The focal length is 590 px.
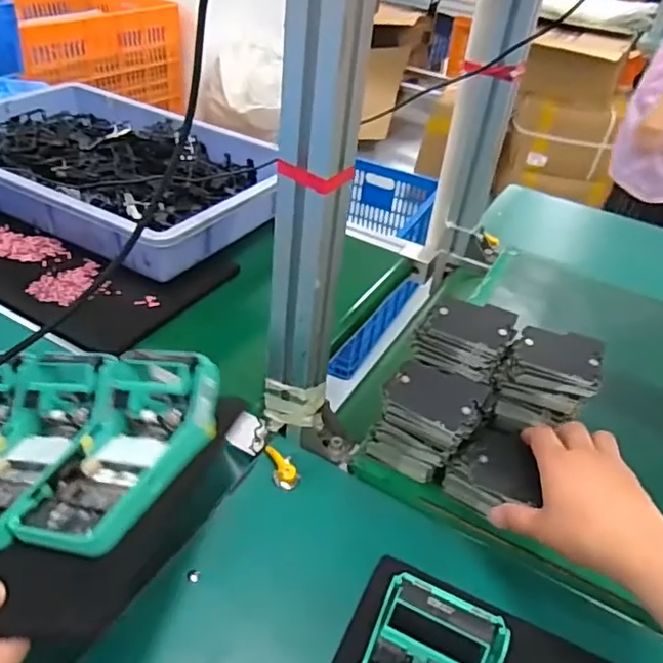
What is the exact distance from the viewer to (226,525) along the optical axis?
48.5 cm

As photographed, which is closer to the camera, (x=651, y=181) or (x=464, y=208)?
(x=464, y=208)

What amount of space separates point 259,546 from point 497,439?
218 millimetres

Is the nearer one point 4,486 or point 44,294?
point 4,486

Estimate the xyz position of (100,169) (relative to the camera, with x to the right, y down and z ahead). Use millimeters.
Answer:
(-341, -238, 873)

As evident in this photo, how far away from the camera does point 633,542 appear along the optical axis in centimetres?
34.5

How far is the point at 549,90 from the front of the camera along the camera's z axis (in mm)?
2346

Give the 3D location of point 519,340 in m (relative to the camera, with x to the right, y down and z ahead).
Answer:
(0.160, 0.009, 0.512)

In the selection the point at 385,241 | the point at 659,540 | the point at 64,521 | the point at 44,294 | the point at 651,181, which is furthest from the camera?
the point at 651,181

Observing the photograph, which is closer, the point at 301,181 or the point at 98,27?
the point at 301,181

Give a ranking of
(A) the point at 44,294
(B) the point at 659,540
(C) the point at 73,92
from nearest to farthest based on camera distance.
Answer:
(B) the point at 659,540, (A) the point at 44,294, (C) the point at 73,92

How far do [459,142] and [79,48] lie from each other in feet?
4.204

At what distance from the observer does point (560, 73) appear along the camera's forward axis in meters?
2.295

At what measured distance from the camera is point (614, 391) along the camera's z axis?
696mm

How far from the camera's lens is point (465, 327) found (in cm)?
50.9

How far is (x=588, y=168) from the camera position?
2.331m

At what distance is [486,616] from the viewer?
36.5 centimetres

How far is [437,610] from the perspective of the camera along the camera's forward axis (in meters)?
0.367

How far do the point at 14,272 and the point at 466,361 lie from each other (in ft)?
1.960

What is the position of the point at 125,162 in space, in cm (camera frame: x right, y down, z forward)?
(-31.4, -25.6, 90.0)

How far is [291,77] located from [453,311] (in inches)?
9.69

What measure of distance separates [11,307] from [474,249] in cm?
62.7

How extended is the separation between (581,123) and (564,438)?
2.296 meters
